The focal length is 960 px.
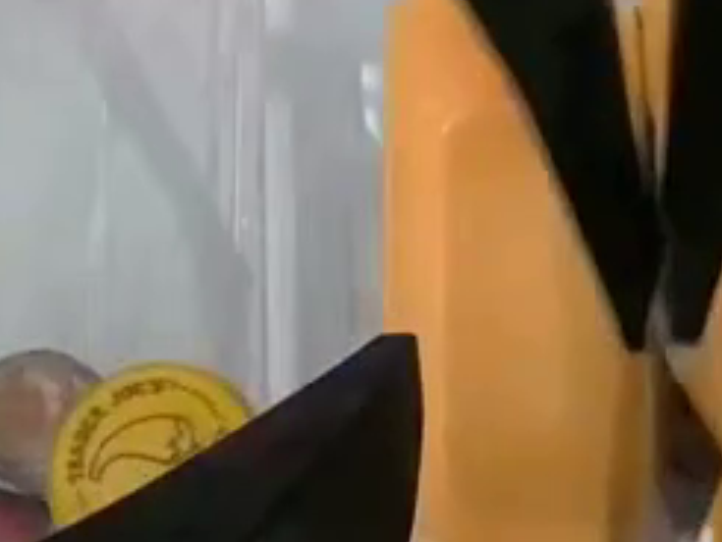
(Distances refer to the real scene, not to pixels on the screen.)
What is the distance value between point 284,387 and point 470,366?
0.224 ft

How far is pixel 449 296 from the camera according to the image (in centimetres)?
37.1

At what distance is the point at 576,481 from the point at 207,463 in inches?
11.15

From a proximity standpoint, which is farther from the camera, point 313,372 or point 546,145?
point 313,372

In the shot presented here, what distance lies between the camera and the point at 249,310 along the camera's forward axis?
1.249 ft

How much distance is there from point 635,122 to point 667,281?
2.3 centimetres

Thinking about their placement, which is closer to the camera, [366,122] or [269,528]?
[269,528]

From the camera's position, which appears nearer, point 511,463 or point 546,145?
point 546,145

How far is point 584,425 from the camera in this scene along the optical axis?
13.68 inches

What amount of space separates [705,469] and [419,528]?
6.05 inches

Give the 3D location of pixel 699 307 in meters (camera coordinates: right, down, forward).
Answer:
(0.045, 0.005, 0.121)

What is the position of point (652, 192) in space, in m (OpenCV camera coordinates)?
(0.038, -0.010, 0.120)

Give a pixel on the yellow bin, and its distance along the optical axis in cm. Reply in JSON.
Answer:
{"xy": [487, 313], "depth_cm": 36.7}

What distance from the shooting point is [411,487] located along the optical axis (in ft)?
0.330

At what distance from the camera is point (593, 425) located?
0.347m

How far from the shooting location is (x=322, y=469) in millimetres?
77

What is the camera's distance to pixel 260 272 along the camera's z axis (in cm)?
38.6

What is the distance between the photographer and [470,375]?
359 millimetres
